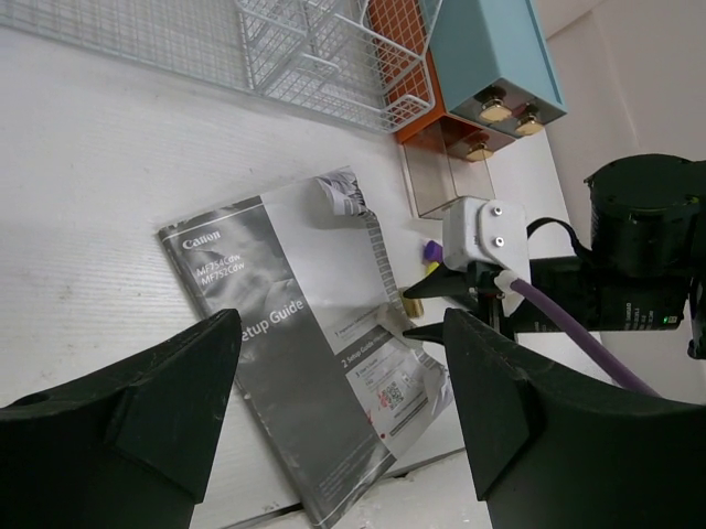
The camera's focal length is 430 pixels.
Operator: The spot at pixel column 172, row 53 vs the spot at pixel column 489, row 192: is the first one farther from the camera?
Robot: No.
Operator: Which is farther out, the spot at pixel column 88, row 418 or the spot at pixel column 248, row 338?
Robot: spot at pixel column 248, row 338
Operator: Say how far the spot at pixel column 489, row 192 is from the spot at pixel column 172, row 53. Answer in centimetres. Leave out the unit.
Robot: 46.6
